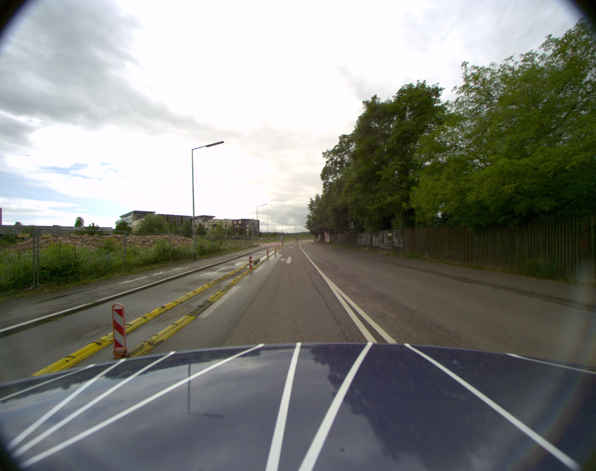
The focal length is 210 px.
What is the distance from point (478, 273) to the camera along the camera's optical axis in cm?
889

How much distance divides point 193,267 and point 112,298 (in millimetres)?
6640

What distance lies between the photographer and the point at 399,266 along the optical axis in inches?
460

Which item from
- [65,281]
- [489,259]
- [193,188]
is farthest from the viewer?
[193,188]

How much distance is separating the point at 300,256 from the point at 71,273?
1420 centimetres

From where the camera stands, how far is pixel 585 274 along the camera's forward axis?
20.7ft

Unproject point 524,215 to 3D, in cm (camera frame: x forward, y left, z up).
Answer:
(763, -826, 74)

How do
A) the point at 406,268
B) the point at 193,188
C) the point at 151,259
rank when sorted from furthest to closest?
the point at 193,188 > the point at 151,259 > the point at 406,268

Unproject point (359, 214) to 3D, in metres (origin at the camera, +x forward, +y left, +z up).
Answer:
(17.37, -5.07, 1.72)

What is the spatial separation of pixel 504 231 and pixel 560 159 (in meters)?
4.89

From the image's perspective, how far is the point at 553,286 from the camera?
21.1ft

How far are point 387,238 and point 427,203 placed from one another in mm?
8869

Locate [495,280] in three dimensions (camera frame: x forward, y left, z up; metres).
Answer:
(7.52, -7.13, -1.64)

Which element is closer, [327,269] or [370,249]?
[327,269]

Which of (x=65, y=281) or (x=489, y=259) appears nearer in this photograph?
(x=65, y=281)

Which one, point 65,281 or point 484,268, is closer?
point 65,281

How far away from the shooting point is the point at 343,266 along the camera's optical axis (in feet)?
41.8

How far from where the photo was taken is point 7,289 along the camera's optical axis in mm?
5881

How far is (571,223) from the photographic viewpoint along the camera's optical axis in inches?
263

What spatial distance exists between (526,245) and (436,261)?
4477 mm

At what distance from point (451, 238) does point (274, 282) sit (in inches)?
385

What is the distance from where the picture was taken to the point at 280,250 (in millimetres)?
28416

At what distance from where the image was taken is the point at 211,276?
10.4m
